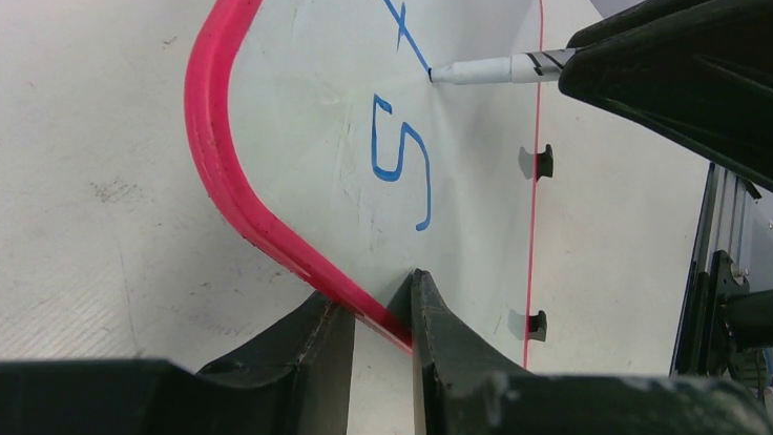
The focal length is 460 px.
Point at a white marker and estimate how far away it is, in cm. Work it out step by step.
Pixel: (527, 67)
Edges: (430, 76), (565, 64)
Apparent size = sqrt((565 - 430)**2 + (76 - 64)**2) = 136 px
Physical size ~ 4.7 cm
Depth = focal length * physical size / apparent size = 460 * 4.7 / 136 = 15.9 cm
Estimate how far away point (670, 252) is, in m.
0.524
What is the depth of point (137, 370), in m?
0.034
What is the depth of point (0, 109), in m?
0.216
